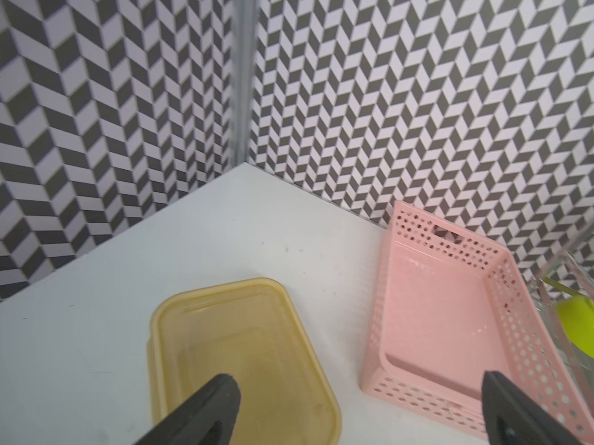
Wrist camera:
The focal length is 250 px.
Of the two, the spot at (x=592, y=174) and the spot at (x=503, y=403), the farther is the spot at (x=592, y=174).
The spot at (x=592, y=174) lies at a distance from the spot at (x=328, y=221) of about 48.9 cm.
The depth of the spot at (x=480, y=328) is 39.8 cm.
